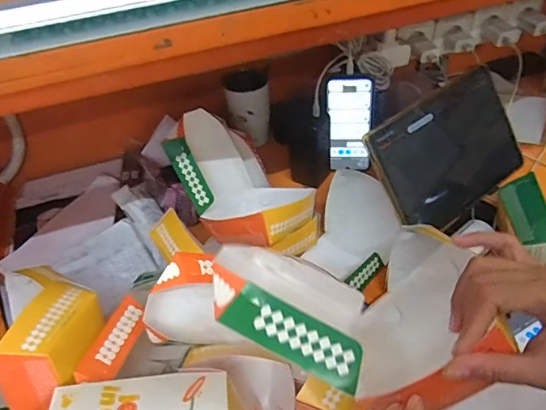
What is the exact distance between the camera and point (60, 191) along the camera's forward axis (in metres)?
0.833

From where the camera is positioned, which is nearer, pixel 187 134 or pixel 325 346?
pixel 325 346

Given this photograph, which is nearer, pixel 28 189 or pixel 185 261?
pixel 185 261

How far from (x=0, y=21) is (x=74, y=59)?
0.056 meters

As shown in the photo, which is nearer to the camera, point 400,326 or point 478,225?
point 400,326

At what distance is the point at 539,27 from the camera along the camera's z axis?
0.891 meters

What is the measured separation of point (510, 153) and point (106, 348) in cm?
63.2

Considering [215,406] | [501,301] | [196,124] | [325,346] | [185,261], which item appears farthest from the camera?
[196,124]

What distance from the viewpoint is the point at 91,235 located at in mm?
732

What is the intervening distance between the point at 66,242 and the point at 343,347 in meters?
0.554

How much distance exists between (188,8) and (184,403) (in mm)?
328

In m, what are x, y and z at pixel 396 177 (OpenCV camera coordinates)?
(0.201, -0.044, 0.755)

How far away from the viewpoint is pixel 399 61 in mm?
832

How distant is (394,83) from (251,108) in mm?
286

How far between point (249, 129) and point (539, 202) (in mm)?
487

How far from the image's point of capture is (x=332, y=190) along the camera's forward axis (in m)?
0.704

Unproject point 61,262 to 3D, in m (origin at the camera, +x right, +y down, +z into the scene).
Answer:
(-0.318, 0.087, 0.699)

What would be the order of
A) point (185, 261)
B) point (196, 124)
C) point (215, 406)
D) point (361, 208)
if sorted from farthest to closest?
1. point (361, 208)
2. point (196, 124)
3. point (185, 261)
4. point (215, 406)

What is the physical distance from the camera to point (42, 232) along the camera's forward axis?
74.4 centimetres

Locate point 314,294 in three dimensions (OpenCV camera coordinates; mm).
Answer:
(37, 80, 415)

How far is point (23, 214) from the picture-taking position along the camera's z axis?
2.680ft

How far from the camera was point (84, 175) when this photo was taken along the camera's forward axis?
0.846m

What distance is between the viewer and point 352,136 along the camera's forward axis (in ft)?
2.636
